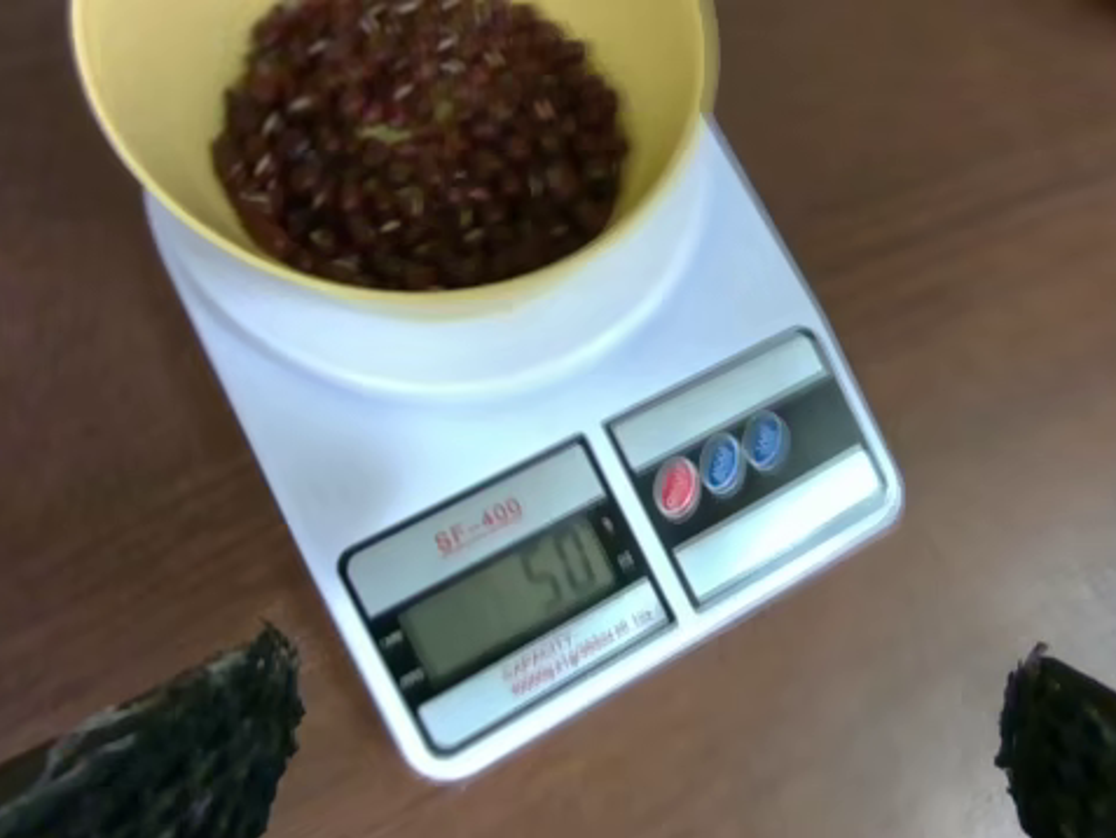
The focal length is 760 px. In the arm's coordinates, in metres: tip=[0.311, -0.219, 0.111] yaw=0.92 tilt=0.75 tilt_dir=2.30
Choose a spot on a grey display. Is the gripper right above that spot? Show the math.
Grey display: pixel (527, 588)
Spot straight below the gripper: (585, 662)
Error right in the picture ≈ -0.016 m
Error up in the picture ≈ 0.017 m
Picture right, in the arm's axes = (cos(yaw), sin(yaw)) = (cos(0.92), sin(0.92)) = (0.606, 0.796)
Picture up, in the arm's axes = (-sin(yaw), cos(yaw)) = (-0.796, 0.606)
Move = error right × picture right + error up × picture up = -0.016 × (0.606, 0.796) + 0.017 × (-0.796, 0.606) = (-0.023, -0.002) m
Goal = tip + move = (0.311, -0.219) + (-0.023, -0.002) = (0.288, -0.221) m
Distance to move = √((-0.023)² + (-0.002)²) = 0.023 m
Lined up (within 0.02 m)? 0.023 ≥ 0.02, so no
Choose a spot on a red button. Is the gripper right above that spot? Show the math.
Red button: pixel (679, 490)
Spot straight below the gripper: (585, 662)
Error right in the picture ≈ 0.023 m
Error up in the picture ≈ 0.044 m
Picture right, in the arm's axes = (cos(yaw), sin(yaw)) = (cos(0.92), sin(0.92)) = (0.606, 0.796)
Picture up, in the arm's axes = (-sin(yaw), cos(yaw)) = (-0.796, 0.606)
Move = error right × picture right + error up × picture up = 0.023 × (0.606, 0.796) + 0.044 × (-0.796, 0.606) = (-0.021, 0.045) m
Goal = tip + move = (0.311, -0.219) + (-0.021, 0.045) = (0.290, -0.174) m
Distance to move = √((-0.021)² + 0.045²) = 0.050 m
Lined up (within 0.02 m)? 0.050 ≥ 0.02, so no
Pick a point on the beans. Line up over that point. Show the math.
Beans: pixel (417, 127)
Spot straight below the gripper: (585, 662)
Error right in the picture ≈ -0.050 m
Error up in the picture ≈ 0.124 m
Picture right, in the arm's axes = (cos(yaw), sin(yaw)) = (cos(0.92), sin(0.92)) = (0.606, 0.796)
Picture up, in the arm's axes = (-sin(yaw), cos(yaw)) = (-0.796, 0.606)
Move = error right × picture right + error up × picture up = -0.050 × (0.606, 0.796) + 0.124 × (-0.796, 0.606) = (-0.129, 0.035) m
Goal = tip + move = (0.311, -0.219) + (-0.129, 0.035) = (0.182, -0.184) m
Distance to move = √((-0.129)² + 0.035²) = 0.134 m
Lined up before the move (within 0.02 m)? 0.134 ≥ 0.02, so no
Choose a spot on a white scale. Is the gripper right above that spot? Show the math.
White scale: pixel (267, 399)
Spot straight below the gripper: (585, 662)
Error right in the picture ≈ -0.082 m
Error up in the picture ≈ 0.061 m
Picture right, in the arm's axes = (cos(yaw), sin(yaw)) = (cos(0.92), sin(0.92)) = (0.606, 0.796)
Picture up, in the arm's axes = (-sin(yaw), cos(yaw)) = (-0.796, 0.606)
Move = error right × picture right + error up × picture up = -0.082 × (0.606, 0.796) + 0.061 × (-0.796, 0.606) = (-0.098, -0.028) m
Goal = tip + move = (0.311, -0.219) + (-0.098, -0.028) = (0.213, -0.247) m
Distance to move = √((-0.098)² + (-0.028)²) = 0.102 m
Lined up (within 0.02 m)? 0.102 ≥ 0.02, so no
